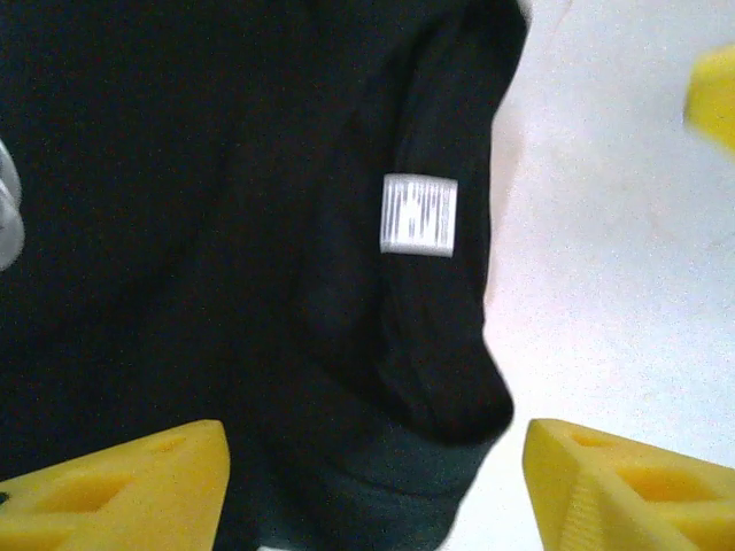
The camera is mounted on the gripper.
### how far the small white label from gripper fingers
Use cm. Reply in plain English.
Distance is 9.9 centimeters.

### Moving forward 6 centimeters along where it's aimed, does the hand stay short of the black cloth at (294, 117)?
yes

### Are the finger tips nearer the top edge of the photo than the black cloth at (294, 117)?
No.

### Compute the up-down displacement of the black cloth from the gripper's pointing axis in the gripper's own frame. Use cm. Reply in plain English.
Roughly 5.2 centimeters up.

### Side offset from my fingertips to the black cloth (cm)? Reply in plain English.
3.0 centimeters left.

